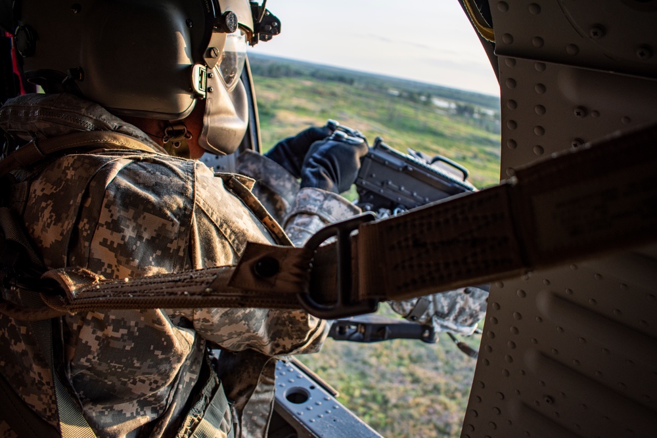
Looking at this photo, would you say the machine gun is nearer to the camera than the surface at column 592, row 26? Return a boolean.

false

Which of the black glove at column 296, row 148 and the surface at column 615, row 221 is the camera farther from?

The black glove at column 296, row 148 is deeper.

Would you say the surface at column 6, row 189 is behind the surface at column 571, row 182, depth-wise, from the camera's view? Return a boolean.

true

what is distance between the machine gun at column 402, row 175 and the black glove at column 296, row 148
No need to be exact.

Looks like 21 cm.

